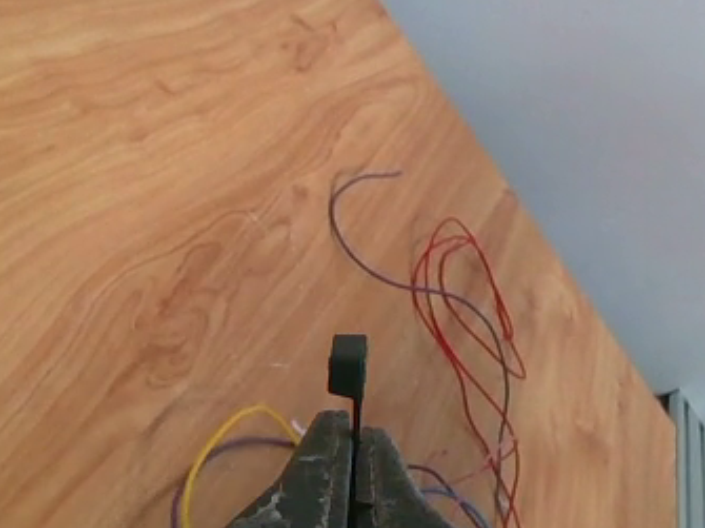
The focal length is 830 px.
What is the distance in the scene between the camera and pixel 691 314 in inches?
28.71

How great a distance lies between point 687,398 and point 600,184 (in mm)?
231

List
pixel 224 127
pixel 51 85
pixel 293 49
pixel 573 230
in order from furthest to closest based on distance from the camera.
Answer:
pixel 573 230 > pixel 293 49 > pixel 224 127 > pixel 51 85

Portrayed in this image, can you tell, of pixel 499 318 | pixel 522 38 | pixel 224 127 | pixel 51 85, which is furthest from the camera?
pixel 522 38

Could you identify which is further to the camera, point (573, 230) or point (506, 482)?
point (573, 230)

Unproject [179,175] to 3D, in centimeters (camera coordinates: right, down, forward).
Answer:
(-7.1, -3.6, 34.5)

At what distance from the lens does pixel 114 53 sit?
352mm

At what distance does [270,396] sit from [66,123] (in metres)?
0.13

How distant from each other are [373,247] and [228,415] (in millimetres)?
166

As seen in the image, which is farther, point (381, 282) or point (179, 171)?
point (381, 282)

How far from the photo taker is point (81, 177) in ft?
0.98

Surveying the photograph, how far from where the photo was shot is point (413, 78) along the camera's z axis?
0.60 meters

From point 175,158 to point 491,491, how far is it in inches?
8.93

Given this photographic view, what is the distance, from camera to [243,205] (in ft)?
1.21

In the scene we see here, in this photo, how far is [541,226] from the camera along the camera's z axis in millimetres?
733

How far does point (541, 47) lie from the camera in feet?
2.21

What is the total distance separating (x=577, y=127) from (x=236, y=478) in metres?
0.50

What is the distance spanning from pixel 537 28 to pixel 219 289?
1.438 feet

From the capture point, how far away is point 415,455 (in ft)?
1.24

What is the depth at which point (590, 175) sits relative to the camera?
703 millimetres

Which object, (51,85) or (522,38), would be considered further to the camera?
(522,38)

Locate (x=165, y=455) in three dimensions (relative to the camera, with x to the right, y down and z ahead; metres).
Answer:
(-0.062, 0.063, 0.267)

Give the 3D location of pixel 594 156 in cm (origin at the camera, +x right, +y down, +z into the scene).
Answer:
(20.2, -8.9, 69.5)
